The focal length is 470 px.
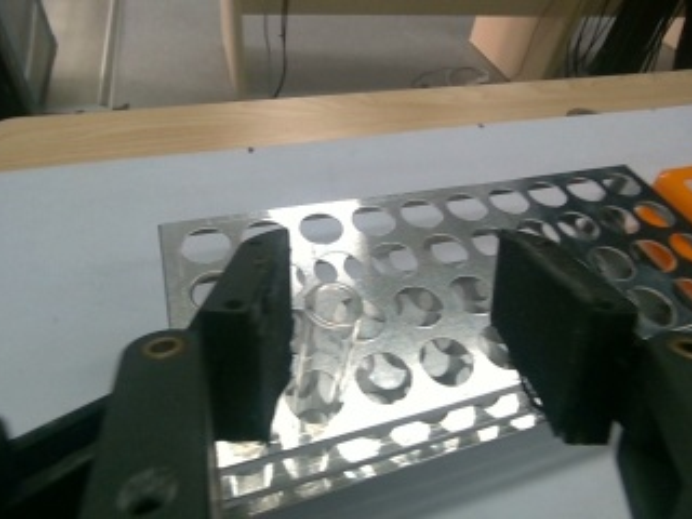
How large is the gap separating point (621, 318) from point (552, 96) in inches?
19.90

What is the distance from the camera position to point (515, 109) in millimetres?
475

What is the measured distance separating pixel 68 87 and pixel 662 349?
1.972 m

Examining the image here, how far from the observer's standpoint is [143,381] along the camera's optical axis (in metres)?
0.063

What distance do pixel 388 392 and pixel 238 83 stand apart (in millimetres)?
1636

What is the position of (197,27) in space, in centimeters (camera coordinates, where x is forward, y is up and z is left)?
(208.5, 103.8, 66.1)

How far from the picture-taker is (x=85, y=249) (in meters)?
0.272

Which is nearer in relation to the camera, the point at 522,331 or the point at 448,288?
the point at 522,331

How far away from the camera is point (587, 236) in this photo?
0.689 ft

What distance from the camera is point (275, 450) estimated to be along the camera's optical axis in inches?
5.34

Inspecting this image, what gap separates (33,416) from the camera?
0.205 m

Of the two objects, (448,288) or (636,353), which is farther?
(448,288)

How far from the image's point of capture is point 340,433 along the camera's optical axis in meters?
0.142

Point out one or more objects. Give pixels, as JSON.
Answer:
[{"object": "clear tube", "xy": [327, 325]}]

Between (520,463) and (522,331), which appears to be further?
(520,463)

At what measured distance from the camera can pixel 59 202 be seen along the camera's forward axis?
29.6cm

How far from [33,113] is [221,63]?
2.478ft

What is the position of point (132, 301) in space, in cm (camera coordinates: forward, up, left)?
(25.1, -2.3, 11.4)
